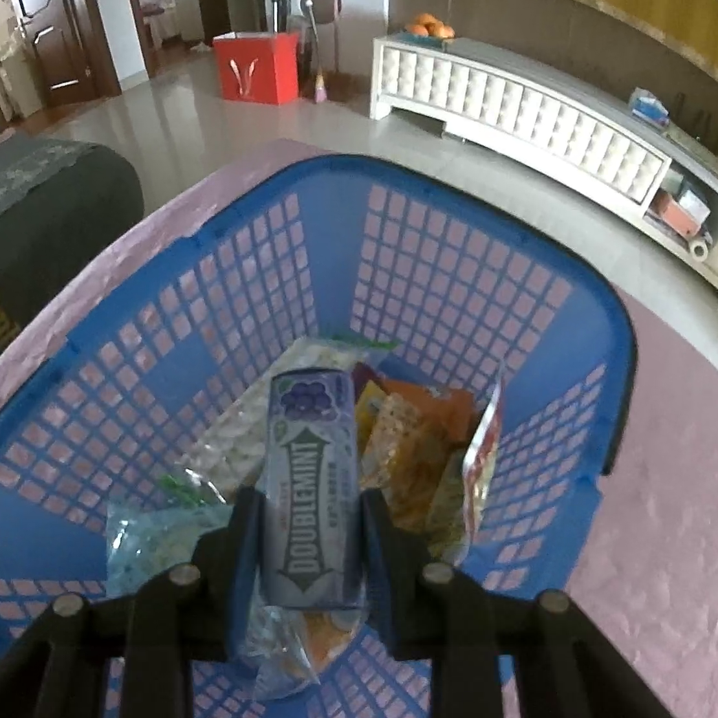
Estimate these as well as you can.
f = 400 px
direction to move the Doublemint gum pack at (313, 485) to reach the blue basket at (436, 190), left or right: right
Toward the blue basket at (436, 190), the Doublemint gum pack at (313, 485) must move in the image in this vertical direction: up.
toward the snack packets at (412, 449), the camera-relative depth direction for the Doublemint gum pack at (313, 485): farther
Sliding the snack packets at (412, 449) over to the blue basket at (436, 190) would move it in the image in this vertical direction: up.
